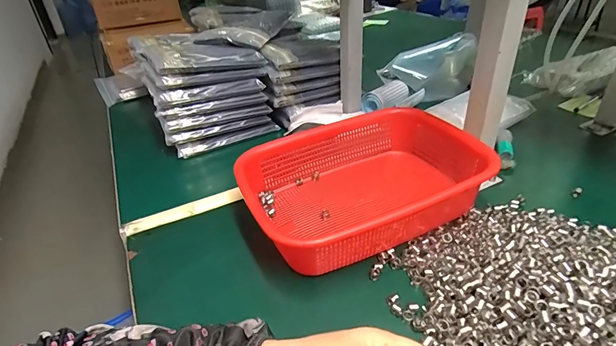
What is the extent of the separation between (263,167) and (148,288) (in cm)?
20.4

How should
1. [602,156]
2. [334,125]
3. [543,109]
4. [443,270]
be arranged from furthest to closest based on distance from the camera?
[543,109]
[602,156]
[334,125]
[443,270]

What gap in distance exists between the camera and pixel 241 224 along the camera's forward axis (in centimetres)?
46.2

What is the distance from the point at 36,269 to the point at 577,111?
235.8 centimetres

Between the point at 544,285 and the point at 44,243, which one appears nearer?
the point at 544,285

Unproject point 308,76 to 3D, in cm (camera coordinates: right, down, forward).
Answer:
(0.0, -18.1, 68.9)

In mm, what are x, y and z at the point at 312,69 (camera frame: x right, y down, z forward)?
(9, -193, 689)

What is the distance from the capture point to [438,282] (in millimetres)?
369

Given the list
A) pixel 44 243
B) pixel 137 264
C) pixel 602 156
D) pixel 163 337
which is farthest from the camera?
pixel 44 243

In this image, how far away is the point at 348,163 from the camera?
0.563 m

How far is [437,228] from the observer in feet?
1.438

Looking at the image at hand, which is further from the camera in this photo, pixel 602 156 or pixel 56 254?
pixel 56 254

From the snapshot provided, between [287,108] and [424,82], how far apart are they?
312 millimetres

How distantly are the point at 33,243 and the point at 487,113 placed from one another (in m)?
2.354

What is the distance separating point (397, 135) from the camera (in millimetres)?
560

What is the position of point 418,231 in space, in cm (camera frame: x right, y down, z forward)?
(12.8, 6.7, 42.4)

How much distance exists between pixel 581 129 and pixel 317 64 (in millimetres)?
487

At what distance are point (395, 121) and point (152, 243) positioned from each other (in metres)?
0.374

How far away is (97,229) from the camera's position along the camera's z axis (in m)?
2.152

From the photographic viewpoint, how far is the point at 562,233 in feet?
1.307

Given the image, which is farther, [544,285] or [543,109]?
[543,109]

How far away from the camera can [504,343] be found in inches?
11.91

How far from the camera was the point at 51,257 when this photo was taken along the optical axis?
2001 mm
